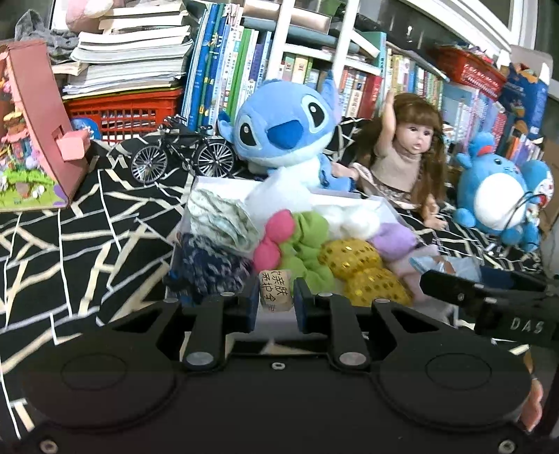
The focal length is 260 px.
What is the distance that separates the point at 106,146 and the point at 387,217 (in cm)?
46.9

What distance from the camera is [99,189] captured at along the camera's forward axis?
1.098 ft

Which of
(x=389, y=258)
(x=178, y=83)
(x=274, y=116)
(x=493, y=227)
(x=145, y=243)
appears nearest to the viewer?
(x=145, y=243)

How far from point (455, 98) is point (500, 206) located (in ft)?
1.02

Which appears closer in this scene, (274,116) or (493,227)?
(274,116)

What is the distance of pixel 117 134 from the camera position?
370 mm

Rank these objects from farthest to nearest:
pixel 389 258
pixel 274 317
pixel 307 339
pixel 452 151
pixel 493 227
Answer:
pixel 452 151
pixel 493 227
pixel 389 258
pixel 307 339
pixel 274 317

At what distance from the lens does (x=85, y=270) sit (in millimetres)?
212

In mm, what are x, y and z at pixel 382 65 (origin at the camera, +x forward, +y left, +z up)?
(441, -218, 324)

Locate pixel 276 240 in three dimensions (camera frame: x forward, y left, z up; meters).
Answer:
(0.246, 0.001, -0.018)

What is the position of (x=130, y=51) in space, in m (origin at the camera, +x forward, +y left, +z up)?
(0.287, 0.225, 0.258)

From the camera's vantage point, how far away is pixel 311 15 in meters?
0.37

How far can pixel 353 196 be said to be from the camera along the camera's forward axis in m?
0.40

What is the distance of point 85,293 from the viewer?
7.56 inches

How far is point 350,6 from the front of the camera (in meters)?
0.33

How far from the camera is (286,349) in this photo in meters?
0.20

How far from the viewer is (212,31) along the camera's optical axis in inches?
12.80

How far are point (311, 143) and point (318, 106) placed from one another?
0.178ft

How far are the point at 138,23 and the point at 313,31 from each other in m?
0.30

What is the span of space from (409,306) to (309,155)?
242mm

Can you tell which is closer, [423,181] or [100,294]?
[100,294]

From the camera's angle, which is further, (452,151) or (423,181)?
(452,151)

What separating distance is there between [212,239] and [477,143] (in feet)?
1.94
